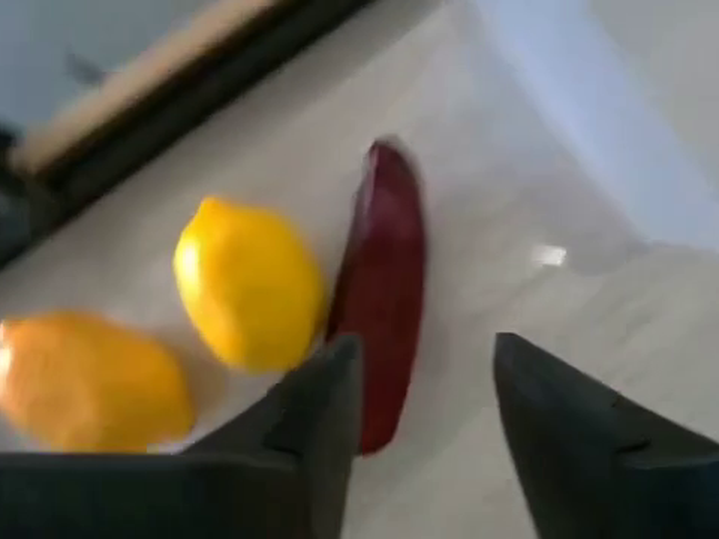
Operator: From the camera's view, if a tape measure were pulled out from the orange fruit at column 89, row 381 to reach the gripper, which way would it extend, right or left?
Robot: Right.
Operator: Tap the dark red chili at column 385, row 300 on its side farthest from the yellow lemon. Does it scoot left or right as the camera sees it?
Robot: Left.
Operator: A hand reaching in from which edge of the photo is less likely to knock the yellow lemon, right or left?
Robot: Right.
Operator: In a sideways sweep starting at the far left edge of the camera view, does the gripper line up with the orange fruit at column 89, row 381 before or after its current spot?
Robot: Before.
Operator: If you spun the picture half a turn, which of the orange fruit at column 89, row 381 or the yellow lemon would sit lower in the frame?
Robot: The yellow lemon.
